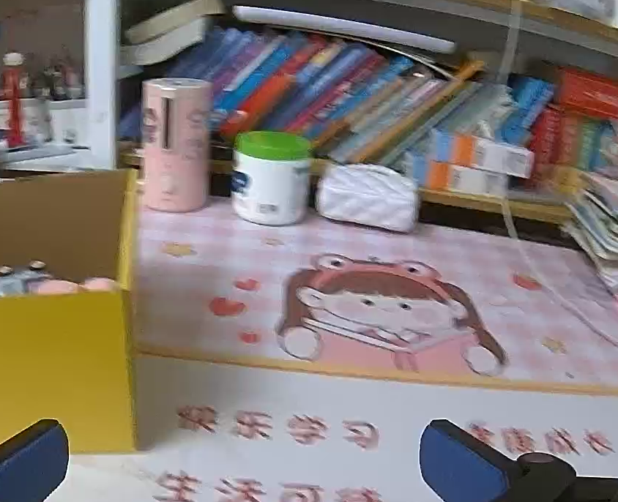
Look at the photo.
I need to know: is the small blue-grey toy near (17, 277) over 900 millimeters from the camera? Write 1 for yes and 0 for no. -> 0
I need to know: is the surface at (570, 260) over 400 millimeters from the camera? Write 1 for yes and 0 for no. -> 1
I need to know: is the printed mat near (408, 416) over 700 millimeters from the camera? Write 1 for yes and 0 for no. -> 0
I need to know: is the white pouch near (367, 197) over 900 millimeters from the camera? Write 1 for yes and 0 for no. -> 0
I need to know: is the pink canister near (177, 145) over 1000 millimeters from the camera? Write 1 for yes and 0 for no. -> 0
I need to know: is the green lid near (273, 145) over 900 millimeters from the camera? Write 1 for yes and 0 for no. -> 0
